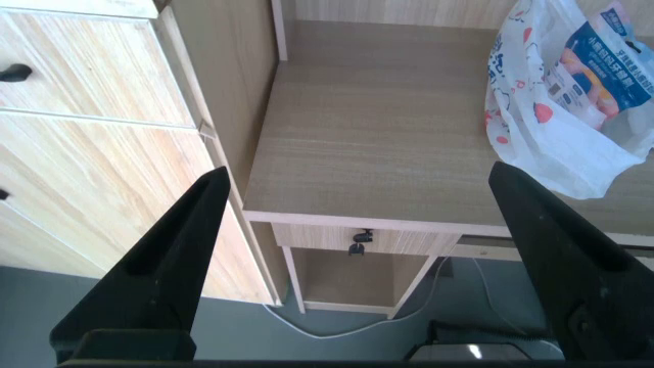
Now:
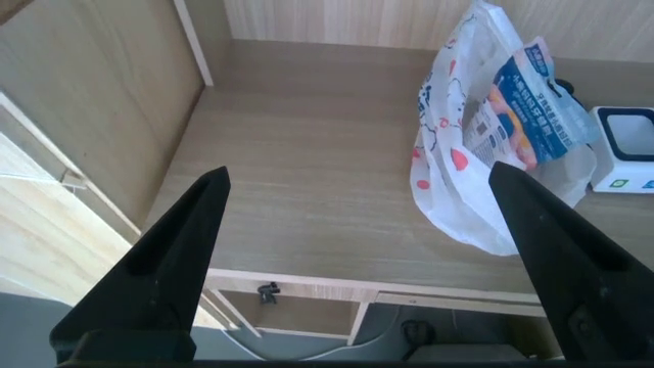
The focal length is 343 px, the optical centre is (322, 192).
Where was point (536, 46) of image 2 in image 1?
[612, 10]
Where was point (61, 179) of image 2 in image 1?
[200, 128]
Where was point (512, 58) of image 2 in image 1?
[587, 23]
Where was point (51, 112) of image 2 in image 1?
[202, 64]
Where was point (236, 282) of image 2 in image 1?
[325, 236]
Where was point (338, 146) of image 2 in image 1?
[413, 112]
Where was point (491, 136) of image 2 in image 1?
[564, 94]
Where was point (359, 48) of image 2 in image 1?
[416, 27]
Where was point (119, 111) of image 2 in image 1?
[232, 73]
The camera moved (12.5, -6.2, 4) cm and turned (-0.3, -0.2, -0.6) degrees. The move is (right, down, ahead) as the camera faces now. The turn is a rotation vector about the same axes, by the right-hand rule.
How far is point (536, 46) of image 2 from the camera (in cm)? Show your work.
Match in image 1: (612, 10)
Lens distortion: small
With the camera's turn undone = (612, 10) rotated by (0.3, 0.2, 0.6) degrees = (617, 10)
Disparity in x = 617 - 536 = 81 px
Pixels from centre = 617 - 322 = 295 px
Depth = (focal length * move right - pixels from centre * move ahead) / disparity = (343 * 12.5 - 295 * 4) / 81 = (4287.5 - 1180) / 81 = 3107.5 / 81 = 38.4 cm
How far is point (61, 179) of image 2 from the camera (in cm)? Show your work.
Match in image 1: (200, 128)
Lens distortion: small
With the camera's turn undone = (200, 128) rotated by (0.3, 0.2, 0.6) degrees = (202, 125)
Disparity in x = 202 - 61 = 141 px
Pixels from centre = 202 - 322 = -120 px
Depth = (focal length * move right - pixels from centre * move ahead) / disparity = (343 * 12.5 - (-120) * 4) / 141 = (4287.5 - (-480)) / 141 = 4767.5 / 141 = 33.8 cm
